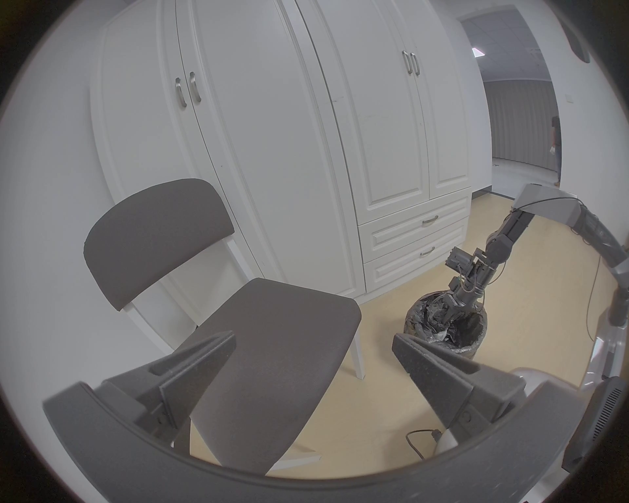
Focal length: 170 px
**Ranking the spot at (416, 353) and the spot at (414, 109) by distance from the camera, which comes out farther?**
The spot at (414, 109)

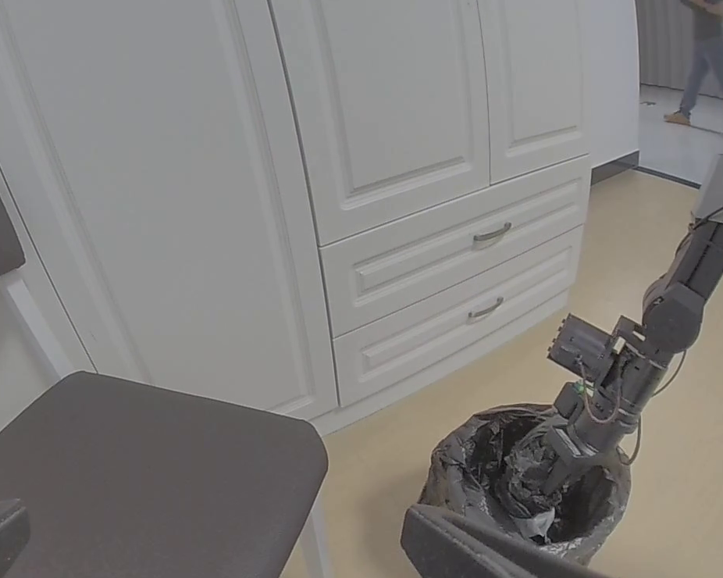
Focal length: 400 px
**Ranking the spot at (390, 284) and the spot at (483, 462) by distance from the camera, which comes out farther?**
The spot at (390, 284)

